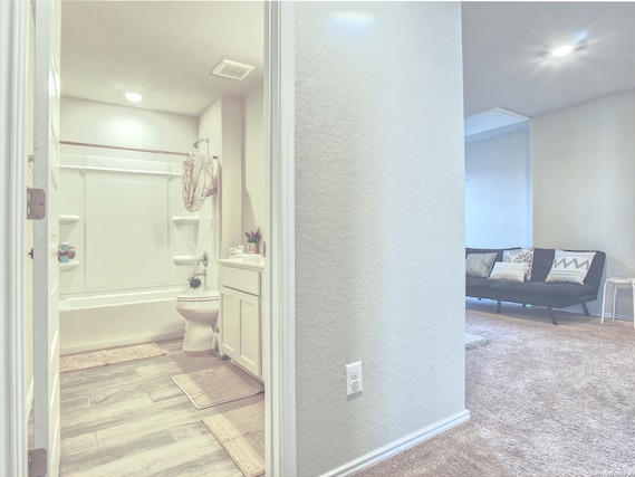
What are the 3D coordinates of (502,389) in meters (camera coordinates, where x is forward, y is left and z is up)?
(2.16, -1.08, -0.88)

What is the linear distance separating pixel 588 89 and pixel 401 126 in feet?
11.7

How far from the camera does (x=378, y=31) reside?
1531 mm

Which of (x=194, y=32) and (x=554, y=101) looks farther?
(x=554, y=101)

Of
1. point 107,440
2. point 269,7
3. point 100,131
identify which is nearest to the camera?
point 269,7

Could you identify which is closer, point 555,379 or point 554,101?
point 555,379

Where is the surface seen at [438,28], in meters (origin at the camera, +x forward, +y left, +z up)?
(1.73, -0.56, 0.97)

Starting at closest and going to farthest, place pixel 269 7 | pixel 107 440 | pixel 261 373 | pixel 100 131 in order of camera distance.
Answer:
pixel 269 7
pixel 107 440
pixel 261 373
pixel 100 131

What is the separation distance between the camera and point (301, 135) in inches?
51.9

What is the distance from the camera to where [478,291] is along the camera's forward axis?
178 inches

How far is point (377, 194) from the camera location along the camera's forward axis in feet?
4.93

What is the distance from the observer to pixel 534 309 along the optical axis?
177 inches

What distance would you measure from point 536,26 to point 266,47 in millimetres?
2413

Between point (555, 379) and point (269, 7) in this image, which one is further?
point (555, 379)

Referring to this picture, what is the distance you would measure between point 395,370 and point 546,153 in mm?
4305

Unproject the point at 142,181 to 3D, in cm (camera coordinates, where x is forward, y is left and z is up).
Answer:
(408, 186, 61)

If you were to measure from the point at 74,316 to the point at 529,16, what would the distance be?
411 centimetres

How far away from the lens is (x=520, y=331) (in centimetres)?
352

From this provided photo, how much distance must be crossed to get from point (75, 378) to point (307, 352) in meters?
2.08

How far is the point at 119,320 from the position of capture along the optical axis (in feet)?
10.9

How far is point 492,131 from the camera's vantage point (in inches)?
223

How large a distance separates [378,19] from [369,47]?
14 cm

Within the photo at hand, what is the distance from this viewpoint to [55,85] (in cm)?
135
